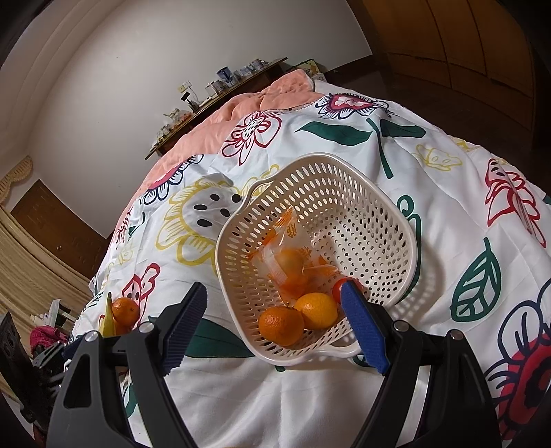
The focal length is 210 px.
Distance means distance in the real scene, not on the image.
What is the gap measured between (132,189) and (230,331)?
136.84 inches

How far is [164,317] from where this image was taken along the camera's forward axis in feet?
0.26

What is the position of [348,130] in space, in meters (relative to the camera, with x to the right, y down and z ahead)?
(0.128, -0.166, 0.321)

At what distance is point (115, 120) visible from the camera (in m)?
2.02

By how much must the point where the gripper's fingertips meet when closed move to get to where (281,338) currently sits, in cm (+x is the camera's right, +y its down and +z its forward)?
(0.5, 5.4, 2.7)

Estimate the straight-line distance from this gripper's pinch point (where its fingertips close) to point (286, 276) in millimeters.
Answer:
70

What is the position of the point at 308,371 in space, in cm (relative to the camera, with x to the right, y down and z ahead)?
(2.7, 11.0, 13.4)

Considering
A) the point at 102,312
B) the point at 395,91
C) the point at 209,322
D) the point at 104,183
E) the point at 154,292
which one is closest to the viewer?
the point at 209,322

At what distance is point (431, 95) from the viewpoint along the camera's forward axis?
3.845ft

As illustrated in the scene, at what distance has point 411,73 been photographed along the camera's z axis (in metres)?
1.25

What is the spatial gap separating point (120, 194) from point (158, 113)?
4.869 feet

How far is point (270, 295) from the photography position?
0.21 meters

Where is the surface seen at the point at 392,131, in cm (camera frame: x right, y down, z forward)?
(20.0, -16.2, 29.1)

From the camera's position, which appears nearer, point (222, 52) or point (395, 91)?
point (395, 91)

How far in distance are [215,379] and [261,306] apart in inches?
3.60

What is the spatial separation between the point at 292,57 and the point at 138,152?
246.9cm

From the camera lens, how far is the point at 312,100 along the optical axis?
61.4cm

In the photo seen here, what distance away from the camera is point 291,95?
0.73 meters

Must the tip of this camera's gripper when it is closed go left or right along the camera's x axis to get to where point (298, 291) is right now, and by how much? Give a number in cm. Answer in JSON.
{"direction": "right", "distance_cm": 2.3}

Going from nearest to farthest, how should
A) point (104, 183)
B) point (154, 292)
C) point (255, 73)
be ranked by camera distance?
point (154, 292) → point (255, 73) → point (104, 183)

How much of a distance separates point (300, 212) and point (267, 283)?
3.40 inches

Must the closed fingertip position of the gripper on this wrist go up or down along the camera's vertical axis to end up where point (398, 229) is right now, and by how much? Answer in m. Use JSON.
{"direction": "up", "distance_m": 0.035}

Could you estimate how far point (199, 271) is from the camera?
20.9 cm

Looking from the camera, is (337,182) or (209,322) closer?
(209,322)

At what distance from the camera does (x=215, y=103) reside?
6.627 ft

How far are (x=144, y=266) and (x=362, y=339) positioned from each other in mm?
282

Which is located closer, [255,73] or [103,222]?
[255,73]
